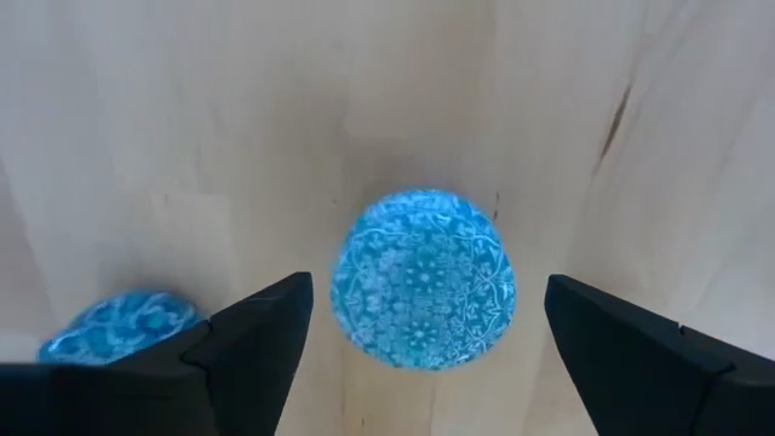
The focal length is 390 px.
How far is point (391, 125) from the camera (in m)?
0.14
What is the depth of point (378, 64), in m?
0.14
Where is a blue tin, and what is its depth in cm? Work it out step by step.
Location: (424, 277)
Edges: (332, 279), (514, 279)
Apparent size = 514 - 332 = 182 px
Physical size ≈ 5.3 cm
Depth = focal length × physical size / apparent size = 390 × 5.3 / 182 = 11.4 cm
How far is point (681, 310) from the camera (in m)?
0.17
